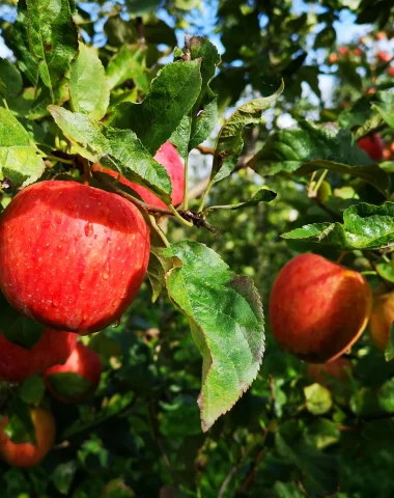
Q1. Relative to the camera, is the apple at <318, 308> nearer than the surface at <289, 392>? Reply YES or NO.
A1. YES

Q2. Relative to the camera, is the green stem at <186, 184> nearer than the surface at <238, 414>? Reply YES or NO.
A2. YES

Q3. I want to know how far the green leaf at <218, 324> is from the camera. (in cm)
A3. Maybe 38.6 centimetres.

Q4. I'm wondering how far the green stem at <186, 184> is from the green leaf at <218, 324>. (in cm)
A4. Around 7.6 centimetres.

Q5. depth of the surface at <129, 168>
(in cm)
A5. Its depth is about 37.9 centimetres.

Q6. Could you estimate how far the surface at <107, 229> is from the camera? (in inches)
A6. It's 16.3 inches away.

